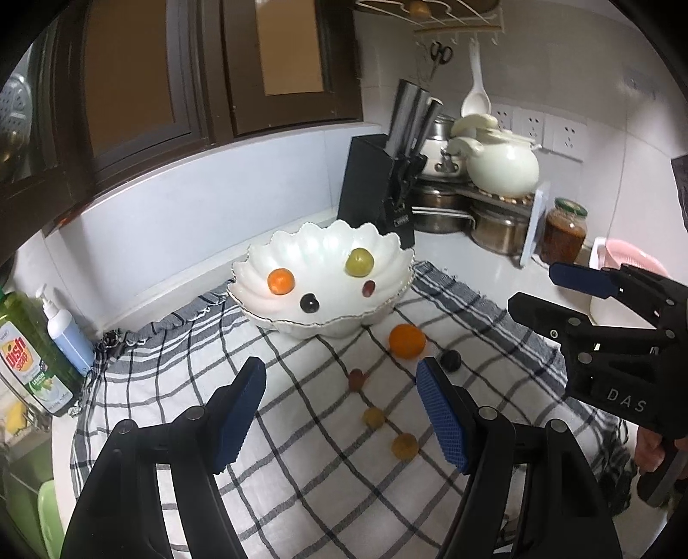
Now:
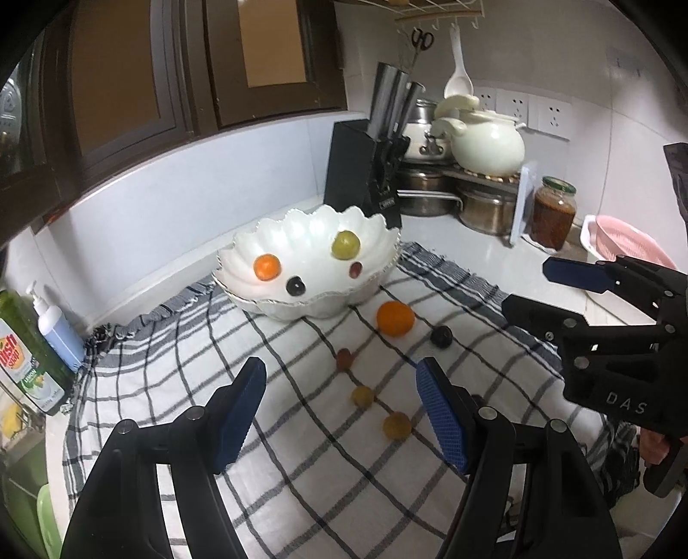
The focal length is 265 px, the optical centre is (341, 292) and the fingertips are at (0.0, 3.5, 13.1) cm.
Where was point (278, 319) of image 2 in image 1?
[292, 336]
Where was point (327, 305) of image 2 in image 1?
[342, 327]
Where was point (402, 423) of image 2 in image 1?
[410, 444]
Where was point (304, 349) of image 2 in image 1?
[317, 368]
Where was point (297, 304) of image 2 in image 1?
[313, 325]
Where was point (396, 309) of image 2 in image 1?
[408, 332]
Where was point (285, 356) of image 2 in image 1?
[298, 373]
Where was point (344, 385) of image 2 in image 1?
[355, 406]
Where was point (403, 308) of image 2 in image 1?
[415, 331]
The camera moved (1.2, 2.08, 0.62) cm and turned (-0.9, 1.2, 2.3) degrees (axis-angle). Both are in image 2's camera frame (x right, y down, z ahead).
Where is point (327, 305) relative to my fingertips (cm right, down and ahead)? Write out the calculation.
Same point in image 1: (342, 327)
Lens distortion: small
Without the rotation = (342, 327) rotated by (0.9, -1.2, -2.3) degrees = (338, 323)
Parallax in y = 323 - 305 = 18 px
Pixels from centre = 323 - 292 = 31 px
Depth = (focal length * move down - pixels from centre * move ahead) / parallax = (265 * 2.08 - 31 * 0.62) / 18 = (551.2 - 19.22) / 18 = 531.98 / 18 = 29.6 cm
Right of the camera = (x - centre x) * depth / focal length = (327 - 341) * 29.6 / 265 = -1.6 cm
Down from the camera = (y - centre y) * depth / focal length = (305 - 292) * 29.6 / 265 = 1.5 cm
From the fingertips = (right, down, depth) - fingertips = (-1.6, 1.5, 29.6) - (0.0, 3.5, 13.1) = (-1.6, -2.0, 16.5) cm
Between the fingers? no
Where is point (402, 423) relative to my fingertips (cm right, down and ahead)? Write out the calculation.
Same point in image 1: (410, 444)
Lens distortion: too large to triangulate
Depth ≈ 20.9 cm
Right of the camera ≈ 5.4 cm
Down from the camera ≈ 11.6 cm
From the fingertips = (right, down, depth) - fingertips = (5.4, 11.6, 20.9) - (0.0, 3.5, 13.1) = (5.4, 8.1, 7.8) cm
Between the fingers? no
